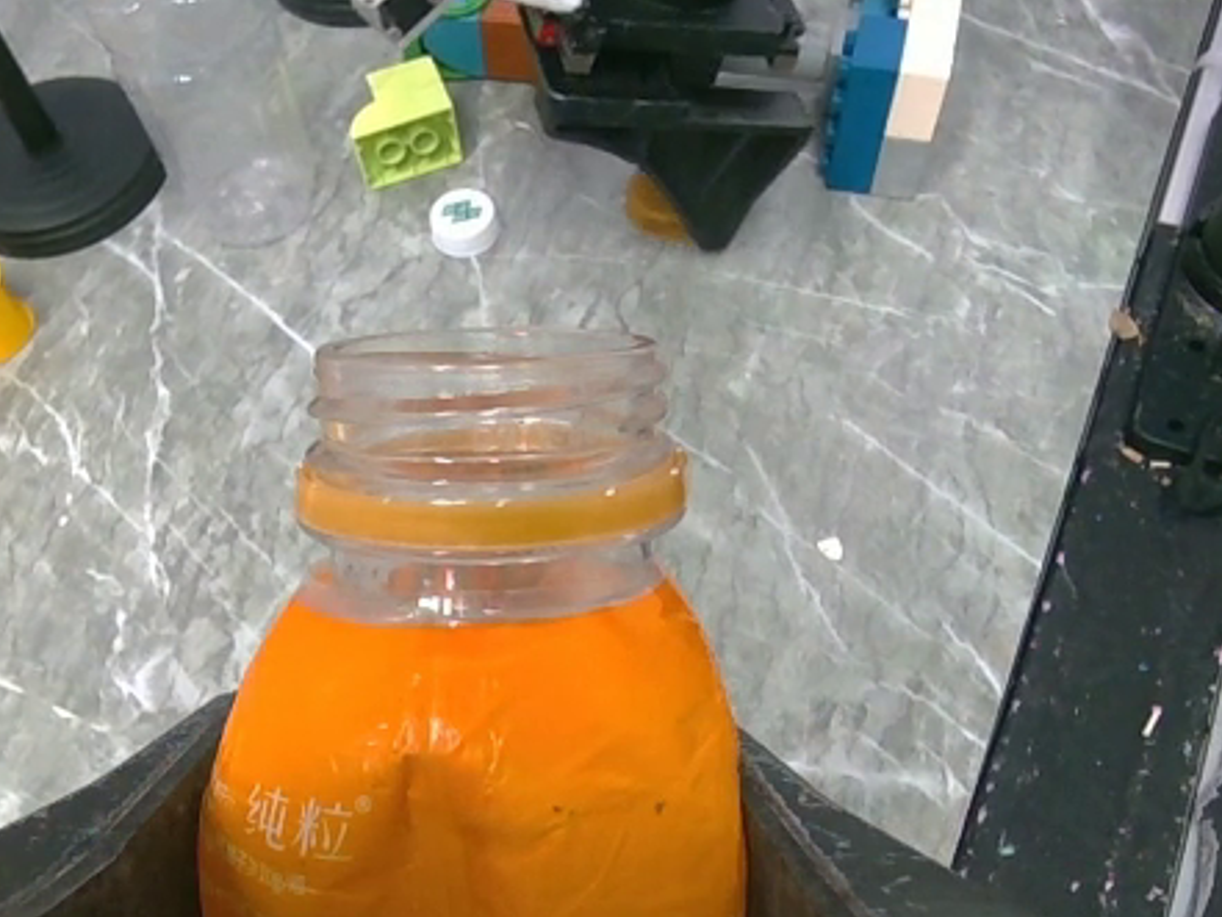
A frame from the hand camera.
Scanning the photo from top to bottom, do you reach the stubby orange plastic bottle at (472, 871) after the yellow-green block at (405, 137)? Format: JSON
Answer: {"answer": "yes"}
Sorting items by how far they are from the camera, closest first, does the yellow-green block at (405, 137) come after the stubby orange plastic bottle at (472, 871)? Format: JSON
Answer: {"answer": "yes"}
